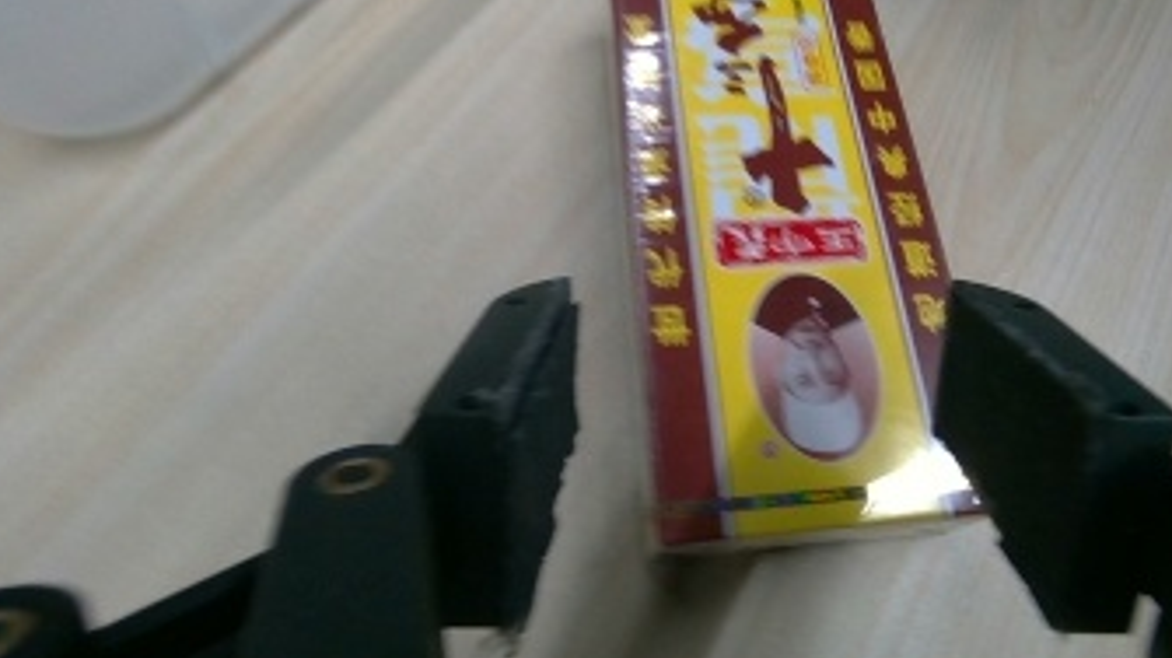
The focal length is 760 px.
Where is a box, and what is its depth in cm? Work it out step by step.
Location: (788, 257)
Opposite edges: (634, 260), (934, 233)
Size in pixels = sqrt((934 - 634)^2 + (260 - 233)^2) = 301 px
Physical size ≈ 5.7 cm
Distance from the camera = focal length * physical size / size in pixels = 760 * 5.7 / 301 = 14.4 cm
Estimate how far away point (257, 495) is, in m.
0.13
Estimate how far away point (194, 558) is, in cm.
12.7
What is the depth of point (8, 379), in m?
0.13
